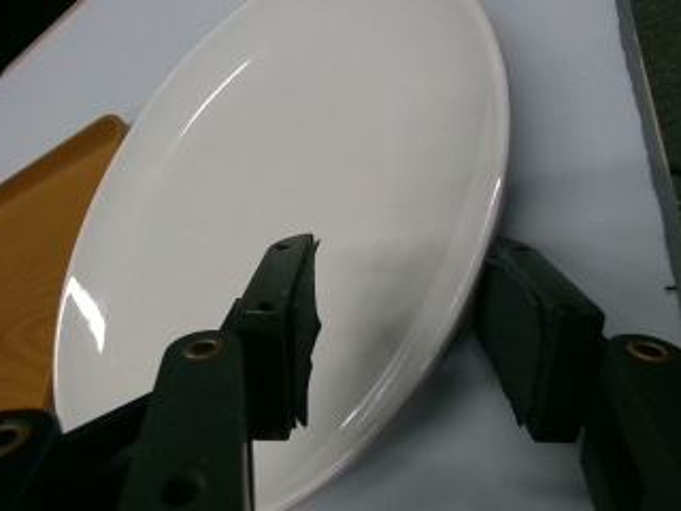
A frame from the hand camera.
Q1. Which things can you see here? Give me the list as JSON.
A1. ["white plate", "brown tray", "black gripper fingers", "white table surface"]

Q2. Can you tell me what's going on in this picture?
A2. A black two-fingered gripper is positioned around the rim of a glossy white plate on a pale surface, with a brown wood-look tray off to the left.

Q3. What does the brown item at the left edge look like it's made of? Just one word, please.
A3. Wood

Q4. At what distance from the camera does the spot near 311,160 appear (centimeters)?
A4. 16.7cm

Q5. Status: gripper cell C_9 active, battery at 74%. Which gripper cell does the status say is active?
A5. Cell C_9

